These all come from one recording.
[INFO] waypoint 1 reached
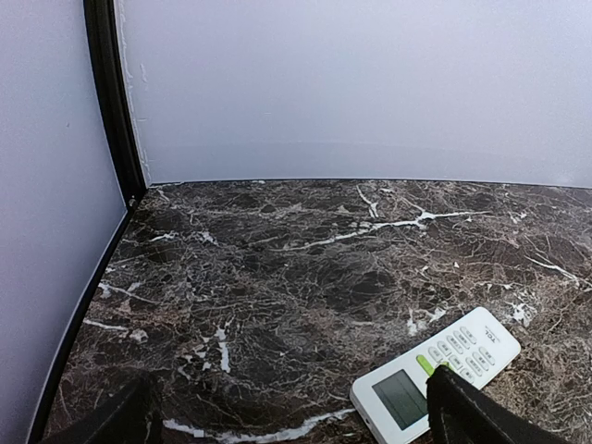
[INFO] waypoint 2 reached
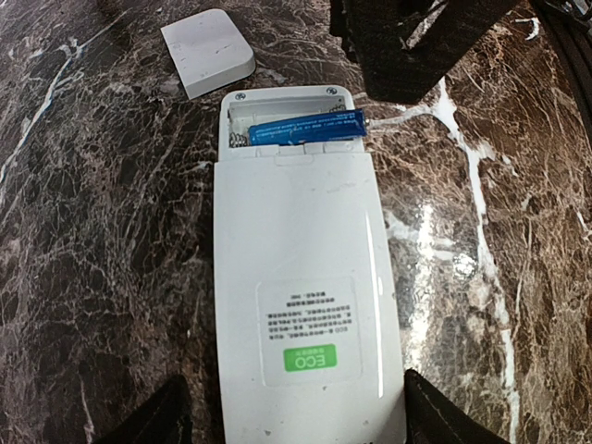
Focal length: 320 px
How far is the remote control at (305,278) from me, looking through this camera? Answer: 9.1 centimetres
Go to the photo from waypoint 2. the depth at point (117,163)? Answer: 12.4 centimetres
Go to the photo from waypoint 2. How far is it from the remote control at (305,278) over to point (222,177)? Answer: 4.2 centimetres
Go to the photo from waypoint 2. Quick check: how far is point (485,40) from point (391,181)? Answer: 13.6 centimetres
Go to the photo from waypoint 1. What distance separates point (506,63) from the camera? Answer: 35.1 centimetres
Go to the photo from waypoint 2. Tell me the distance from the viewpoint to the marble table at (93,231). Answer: 11.4 centimetres
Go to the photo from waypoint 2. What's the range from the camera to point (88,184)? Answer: 12.1 centimetres
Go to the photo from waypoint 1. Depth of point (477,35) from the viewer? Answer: 33.1 centimetres
